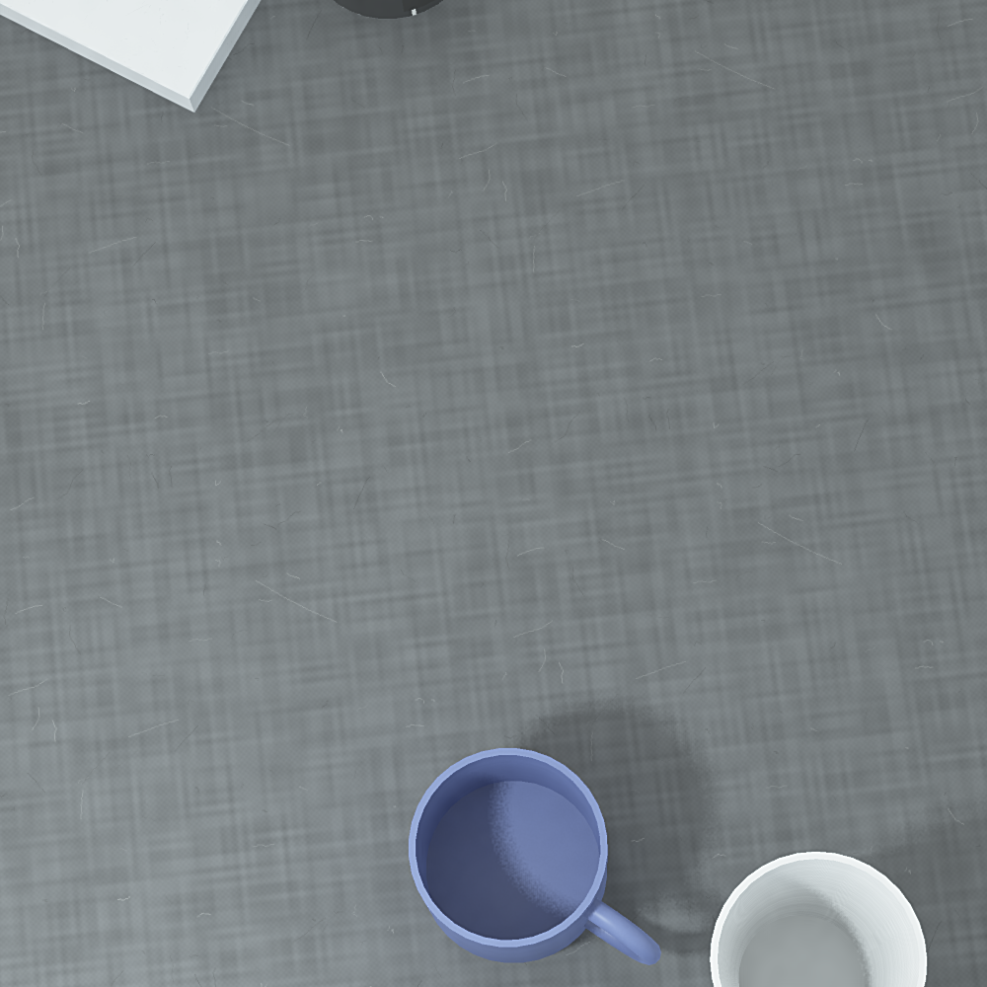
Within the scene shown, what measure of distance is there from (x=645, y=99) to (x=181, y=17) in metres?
0.230

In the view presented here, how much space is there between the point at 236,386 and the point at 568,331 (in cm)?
16.1

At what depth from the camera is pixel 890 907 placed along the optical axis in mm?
1288

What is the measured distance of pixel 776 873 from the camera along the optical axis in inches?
50.73

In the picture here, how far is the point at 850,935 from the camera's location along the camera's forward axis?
1.371 meters

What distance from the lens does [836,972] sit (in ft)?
4.499

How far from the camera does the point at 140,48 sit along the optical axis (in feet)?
4.822

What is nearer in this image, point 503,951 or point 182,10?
point 503,951

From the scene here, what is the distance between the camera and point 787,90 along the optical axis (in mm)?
1475

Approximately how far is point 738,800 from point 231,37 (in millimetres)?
446

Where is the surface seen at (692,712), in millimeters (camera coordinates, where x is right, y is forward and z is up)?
(93, 1405, -102)

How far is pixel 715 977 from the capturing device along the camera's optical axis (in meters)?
1.267

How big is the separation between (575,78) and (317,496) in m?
0.244

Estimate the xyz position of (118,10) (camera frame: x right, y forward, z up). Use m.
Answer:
(-0.183, 1.475, 0.236)

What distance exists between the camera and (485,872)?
1388 mm

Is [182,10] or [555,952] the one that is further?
[182,10]

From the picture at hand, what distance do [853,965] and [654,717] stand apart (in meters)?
0.145

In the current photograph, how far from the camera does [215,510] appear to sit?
4.710 feet

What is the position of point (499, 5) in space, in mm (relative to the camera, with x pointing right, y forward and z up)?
(3, 1490, 241)

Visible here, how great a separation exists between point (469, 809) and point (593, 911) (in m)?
0.106
